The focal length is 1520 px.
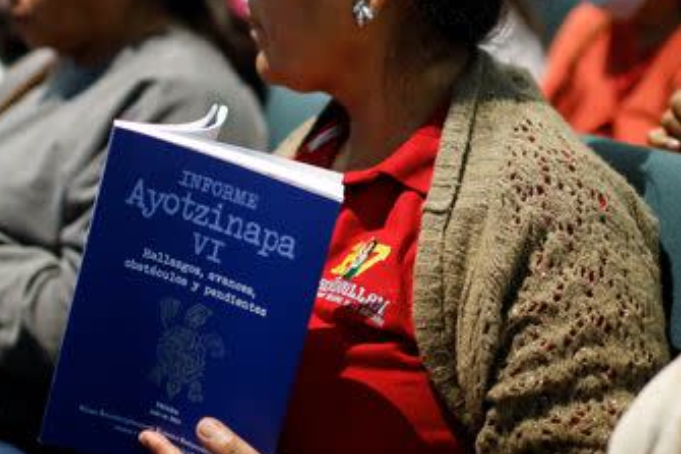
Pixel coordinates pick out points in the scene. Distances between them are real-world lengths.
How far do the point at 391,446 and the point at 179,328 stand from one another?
244 millimetres

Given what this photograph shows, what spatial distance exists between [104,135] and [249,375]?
84cm

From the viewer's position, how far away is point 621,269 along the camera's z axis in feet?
5.07

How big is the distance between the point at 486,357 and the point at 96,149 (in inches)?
35.7

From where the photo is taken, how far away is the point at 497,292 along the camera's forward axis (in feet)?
4.83

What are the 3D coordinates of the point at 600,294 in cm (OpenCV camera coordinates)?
(26, 7, 151)

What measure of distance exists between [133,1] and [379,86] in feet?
2.69

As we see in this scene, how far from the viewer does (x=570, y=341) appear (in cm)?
147

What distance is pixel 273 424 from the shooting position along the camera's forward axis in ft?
4.83

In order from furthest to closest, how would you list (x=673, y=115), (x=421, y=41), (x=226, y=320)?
(x=673, y=115) → (x=421, y=41) → (x=226, y=320)

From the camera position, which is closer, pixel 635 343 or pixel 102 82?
pixel 635 343

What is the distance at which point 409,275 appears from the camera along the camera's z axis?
1.57 meters

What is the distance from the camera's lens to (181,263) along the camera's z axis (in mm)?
1470

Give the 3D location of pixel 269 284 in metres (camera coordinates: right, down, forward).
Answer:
(-0.07, 0.05, 1.43)

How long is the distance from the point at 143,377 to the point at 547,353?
1.30 ft

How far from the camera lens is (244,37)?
259 centimetres

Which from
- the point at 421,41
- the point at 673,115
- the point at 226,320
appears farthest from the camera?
the point at 673,115

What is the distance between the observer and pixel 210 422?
146 centimetres

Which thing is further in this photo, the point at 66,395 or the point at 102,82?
the point at 102,82

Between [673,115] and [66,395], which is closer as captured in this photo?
[66,395]

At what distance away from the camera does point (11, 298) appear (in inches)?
81.7

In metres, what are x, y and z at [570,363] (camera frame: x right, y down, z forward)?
(0.22, 0.13, 1.46)

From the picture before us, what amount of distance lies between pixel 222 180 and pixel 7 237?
0.84 metres
